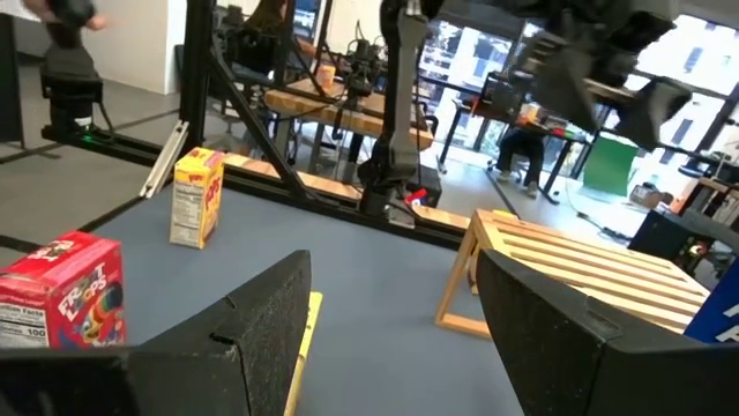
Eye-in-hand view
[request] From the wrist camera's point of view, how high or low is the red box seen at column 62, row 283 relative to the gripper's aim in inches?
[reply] down: 3.3 in
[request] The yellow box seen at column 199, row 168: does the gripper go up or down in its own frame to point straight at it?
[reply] down
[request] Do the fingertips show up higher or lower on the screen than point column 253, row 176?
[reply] lower
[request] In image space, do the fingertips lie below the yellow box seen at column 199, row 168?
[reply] yes
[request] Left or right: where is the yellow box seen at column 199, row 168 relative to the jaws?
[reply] left
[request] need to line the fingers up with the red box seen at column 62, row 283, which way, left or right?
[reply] left
